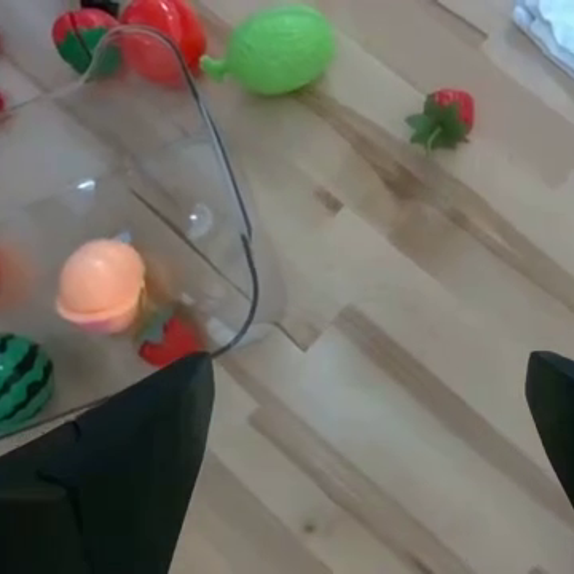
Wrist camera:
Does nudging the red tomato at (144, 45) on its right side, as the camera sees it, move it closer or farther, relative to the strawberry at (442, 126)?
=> farther
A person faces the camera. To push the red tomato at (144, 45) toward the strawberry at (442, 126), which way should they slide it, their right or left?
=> left
